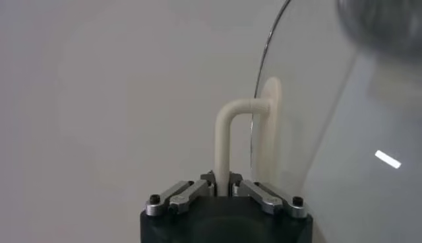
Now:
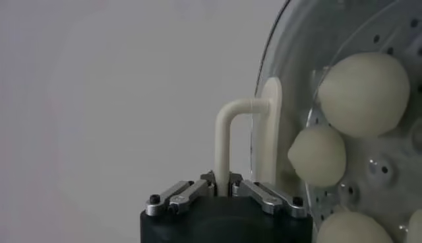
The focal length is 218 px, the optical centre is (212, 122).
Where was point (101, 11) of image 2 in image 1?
out of view
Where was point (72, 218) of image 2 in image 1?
[79, 64]
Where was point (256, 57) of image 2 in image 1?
out of view
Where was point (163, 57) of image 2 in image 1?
out of view
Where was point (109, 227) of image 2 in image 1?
[120, 81]
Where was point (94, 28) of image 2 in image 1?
out of view
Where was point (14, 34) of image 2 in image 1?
out of view
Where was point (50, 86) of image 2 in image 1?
out of view
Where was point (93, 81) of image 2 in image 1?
out of view
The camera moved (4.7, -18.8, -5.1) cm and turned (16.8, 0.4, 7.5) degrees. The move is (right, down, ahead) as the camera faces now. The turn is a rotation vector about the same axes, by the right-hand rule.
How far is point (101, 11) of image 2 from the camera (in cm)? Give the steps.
Same point in image 1: out of view, so can't triangulate
Estimated depth ≈ 47.2 cm
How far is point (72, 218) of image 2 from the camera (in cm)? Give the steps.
Same point in image 1: (79, 64)
Lens distortion: small
Without the rotation = (79, 64) rotated by (-16.8, -0.4, -7.5) degrees = (78, 146)
Shift in y = 146 - 218 = -72 px
Pixels from centre = 146 - 122 = 24 px
Depth = (focal length × move down - pixels from centre × move ahead) / shift = (218 × (-18.8) - 24 × (-5.1)) / (-72) = (-4098.4 - (-122.4)) / (-72) = -3976 / (-72) = 55.2 cm
